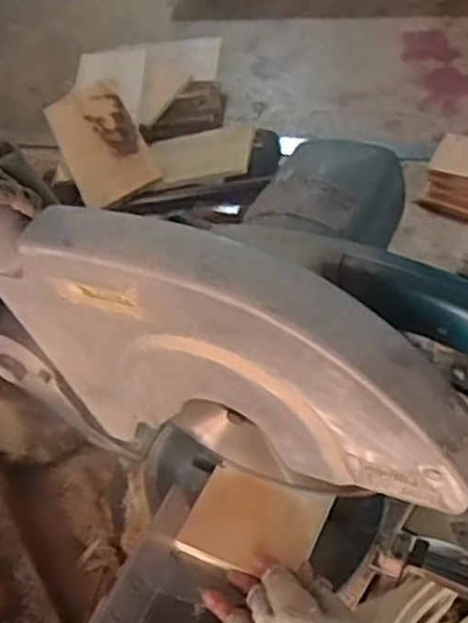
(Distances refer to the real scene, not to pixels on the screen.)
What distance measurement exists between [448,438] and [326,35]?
0.906 meters

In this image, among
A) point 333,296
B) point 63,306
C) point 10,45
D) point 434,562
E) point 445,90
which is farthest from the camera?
point 10,45

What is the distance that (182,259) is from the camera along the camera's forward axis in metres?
0.409

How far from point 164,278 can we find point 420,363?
0.508 ft

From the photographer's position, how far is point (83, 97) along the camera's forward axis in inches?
39.91

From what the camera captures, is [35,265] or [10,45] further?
[10,45]

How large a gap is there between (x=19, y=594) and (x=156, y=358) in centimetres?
28.7

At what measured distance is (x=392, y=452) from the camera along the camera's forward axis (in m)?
0.429

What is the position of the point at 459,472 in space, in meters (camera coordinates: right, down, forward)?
(0.133, 0.095, 0.414)

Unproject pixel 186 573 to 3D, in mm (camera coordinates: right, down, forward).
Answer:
(-40, 219, 590)

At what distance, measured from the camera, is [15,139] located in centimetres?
110.4

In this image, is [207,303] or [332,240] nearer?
[207,303]

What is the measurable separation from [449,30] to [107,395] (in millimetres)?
854

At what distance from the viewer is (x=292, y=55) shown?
1.128 m

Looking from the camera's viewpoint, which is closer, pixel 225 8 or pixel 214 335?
pixel 214 335

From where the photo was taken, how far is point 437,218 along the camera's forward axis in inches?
34.24

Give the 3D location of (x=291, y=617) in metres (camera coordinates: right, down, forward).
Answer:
(0.039, 0.211, 0.481)

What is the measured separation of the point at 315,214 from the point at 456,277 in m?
0.115

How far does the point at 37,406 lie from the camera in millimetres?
659

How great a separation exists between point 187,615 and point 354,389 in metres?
0.283

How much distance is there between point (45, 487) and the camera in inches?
27.99

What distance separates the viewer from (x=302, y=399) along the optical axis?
1.416 ft

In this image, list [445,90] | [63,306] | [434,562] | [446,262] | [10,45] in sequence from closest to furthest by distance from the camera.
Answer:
[63,306] → [434,562] → [446,262] → [445,90] → [10,45]
